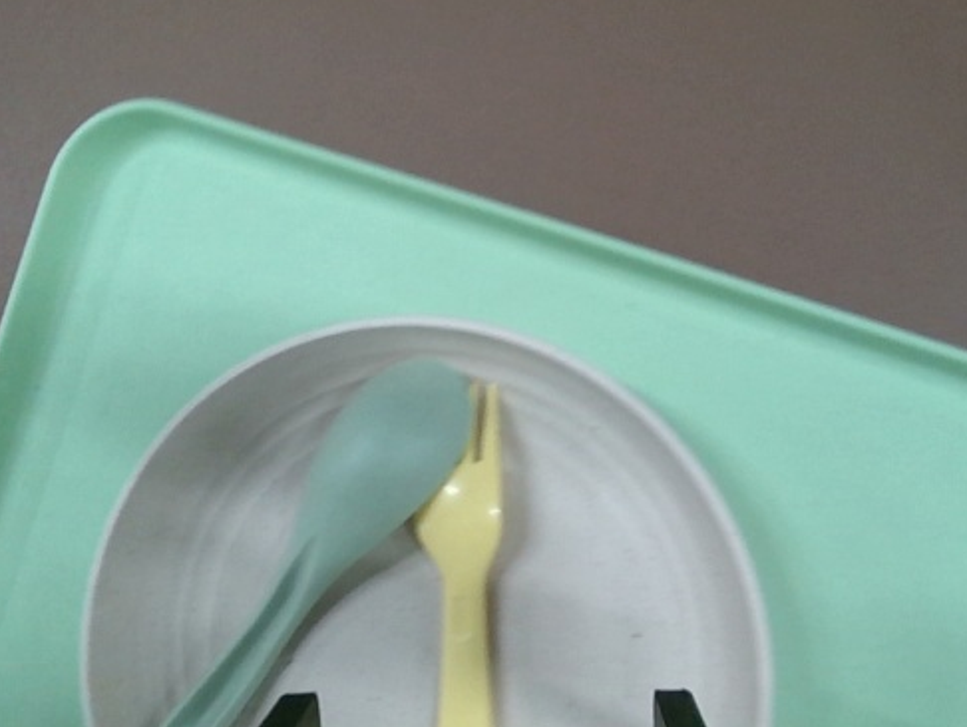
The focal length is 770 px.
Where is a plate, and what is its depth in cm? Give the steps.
Pixel: (627, 598)
Opposite edges: (86, 618), (763, 618)
Size in pixels = 763 − 86 = 677 px
Physical size ≈ 19.6 cm
Depth = focal length × physical size / size in pixels = 770 × 19.6 / 677 = 22.3 cm
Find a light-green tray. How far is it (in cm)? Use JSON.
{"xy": [956, 514], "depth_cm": 21.8}
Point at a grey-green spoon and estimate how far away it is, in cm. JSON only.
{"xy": [394, 445], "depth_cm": 22.1}
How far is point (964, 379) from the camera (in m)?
0.219
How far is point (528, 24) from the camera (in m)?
0.244
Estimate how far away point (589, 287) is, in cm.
23.5
